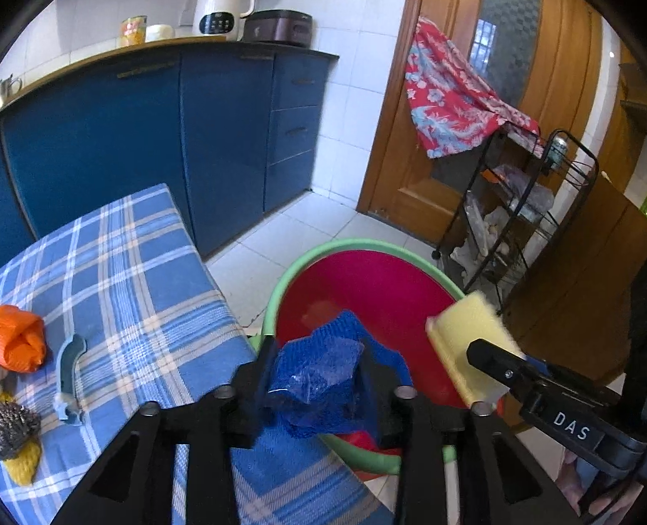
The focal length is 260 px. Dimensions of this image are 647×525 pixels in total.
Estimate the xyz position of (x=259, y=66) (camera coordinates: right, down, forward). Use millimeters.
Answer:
(-204, -651, 643)

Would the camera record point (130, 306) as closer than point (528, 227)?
Yes

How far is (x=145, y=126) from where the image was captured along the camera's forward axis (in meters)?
0.45

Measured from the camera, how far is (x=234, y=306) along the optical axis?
82.7 centimetres

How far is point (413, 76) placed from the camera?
79.0cm

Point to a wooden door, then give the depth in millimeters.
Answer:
[407,179], 1129 millimeters

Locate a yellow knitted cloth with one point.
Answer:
(23, 466)

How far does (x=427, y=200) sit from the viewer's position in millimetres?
1134

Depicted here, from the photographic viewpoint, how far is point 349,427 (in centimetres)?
9.2

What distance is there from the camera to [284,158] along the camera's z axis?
1.06 m

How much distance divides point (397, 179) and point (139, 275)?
1166mm

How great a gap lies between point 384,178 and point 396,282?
3.226ft

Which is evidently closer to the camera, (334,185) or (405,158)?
(405,158)

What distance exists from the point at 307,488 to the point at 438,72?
1176mm

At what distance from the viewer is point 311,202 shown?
4.413 ft

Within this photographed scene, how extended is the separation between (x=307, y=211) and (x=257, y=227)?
0.28m

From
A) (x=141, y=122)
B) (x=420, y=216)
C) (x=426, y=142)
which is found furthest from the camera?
(x=420, y=216)

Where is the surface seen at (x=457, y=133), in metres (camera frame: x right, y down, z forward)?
(0.477, -0.466, 0.739)

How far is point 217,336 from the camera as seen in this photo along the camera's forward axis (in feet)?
0.56
